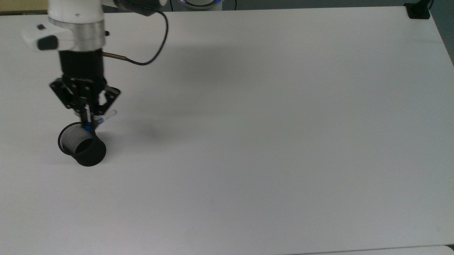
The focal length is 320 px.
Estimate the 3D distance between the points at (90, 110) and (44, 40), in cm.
16.6
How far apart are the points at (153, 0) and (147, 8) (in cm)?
1.9
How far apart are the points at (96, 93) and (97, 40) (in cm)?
11.1
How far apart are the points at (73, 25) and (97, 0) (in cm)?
5.6
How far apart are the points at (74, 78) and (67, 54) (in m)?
0.04
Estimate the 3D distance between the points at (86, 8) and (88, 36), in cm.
4.4
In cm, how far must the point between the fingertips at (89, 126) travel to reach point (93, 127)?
1.9
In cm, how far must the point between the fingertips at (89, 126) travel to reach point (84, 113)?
3.3
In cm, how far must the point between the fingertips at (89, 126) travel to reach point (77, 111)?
4.6
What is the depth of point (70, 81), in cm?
59.7
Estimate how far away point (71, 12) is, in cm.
49.6
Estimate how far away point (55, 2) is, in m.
0.49
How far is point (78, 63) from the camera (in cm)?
54.7
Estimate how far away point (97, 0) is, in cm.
51.4
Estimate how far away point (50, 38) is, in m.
0.50
